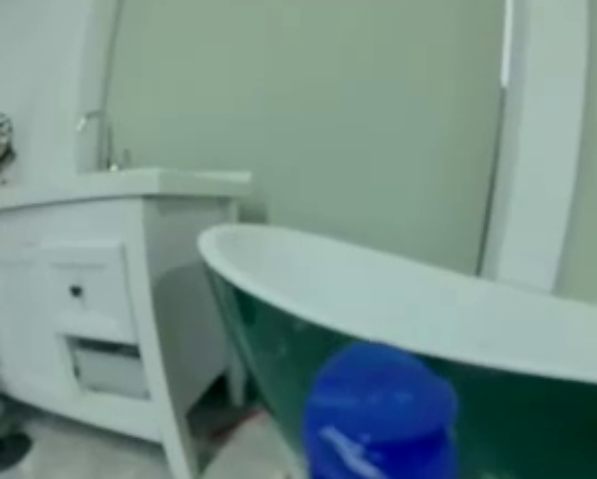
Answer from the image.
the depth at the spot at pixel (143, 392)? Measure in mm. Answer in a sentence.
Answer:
In camera coordinates, the spot at pixel (143, 392) has a depth of 756 mm.
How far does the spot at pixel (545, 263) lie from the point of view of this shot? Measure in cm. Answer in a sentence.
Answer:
The spot at pixel (545, 263) has a depth from the camera of 85.7 cm.
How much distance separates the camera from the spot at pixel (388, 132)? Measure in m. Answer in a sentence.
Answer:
Looking through the camera, the spot at pixel (388, 132) is about 1.116 m away.
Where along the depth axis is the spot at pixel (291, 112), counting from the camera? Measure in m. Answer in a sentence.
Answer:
The range from the camera to the spot at pixel (291, 112) is 1.188 m.
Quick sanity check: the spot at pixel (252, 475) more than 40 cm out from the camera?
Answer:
Yes
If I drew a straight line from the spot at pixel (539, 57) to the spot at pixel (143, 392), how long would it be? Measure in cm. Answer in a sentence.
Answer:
The Euclidean distance from the spot at pixel (539, 57) to the spot at pixel (143, 392) measures 144.6 cm.
